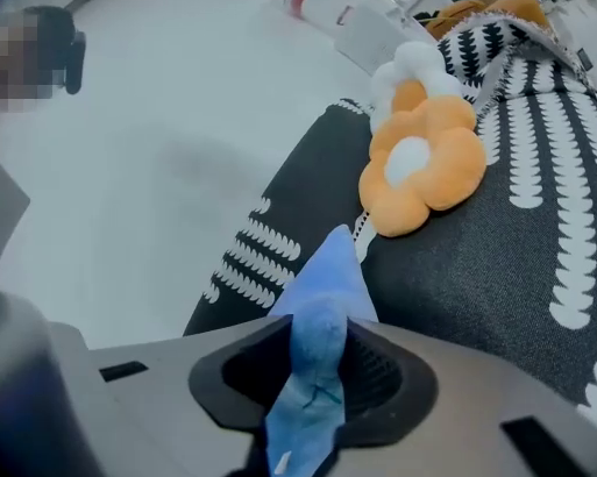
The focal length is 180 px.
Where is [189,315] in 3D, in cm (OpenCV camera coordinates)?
(-33.2, 23.4, 47.6)

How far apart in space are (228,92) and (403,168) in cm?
61.2

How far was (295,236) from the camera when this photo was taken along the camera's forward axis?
1.510 feet

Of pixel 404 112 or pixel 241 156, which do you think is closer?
pixel 404 112

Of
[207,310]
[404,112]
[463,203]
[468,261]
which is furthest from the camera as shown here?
[207,310]

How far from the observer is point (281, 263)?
1.476 ft

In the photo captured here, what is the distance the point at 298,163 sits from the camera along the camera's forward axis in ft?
1.63

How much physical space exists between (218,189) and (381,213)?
17.71 inches

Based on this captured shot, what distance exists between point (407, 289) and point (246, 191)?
48.3cm

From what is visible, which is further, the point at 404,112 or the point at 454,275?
the point at 404,112

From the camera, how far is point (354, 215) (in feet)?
1.55

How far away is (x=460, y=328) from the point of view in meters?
0.14

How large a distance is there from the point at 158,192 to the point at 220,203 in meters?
0.20

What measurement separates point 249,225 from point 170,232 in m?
0.24

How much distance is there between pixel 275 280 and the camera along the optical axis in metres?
0.45

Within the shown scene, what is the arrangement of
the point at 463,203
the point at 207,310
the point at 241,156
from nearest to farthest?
1. the point at 463,203
2. the point at 207,310
3. the point at 241,156

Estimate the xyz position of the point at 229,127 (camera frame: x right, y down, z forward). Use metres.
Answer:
(-0.229, -0.352, 0.494)

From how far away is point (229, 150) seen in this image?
1.635ft

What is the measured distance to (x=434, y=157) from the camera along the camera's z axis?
8.70 inches

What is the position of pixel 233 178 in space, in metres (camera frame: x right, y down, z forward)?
(-0.199, -0.178, 0.505)

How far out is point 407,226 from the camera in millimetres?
274

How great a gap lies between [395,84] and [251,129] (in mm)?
456

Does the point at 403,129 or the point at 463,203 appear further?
the point at 403,129
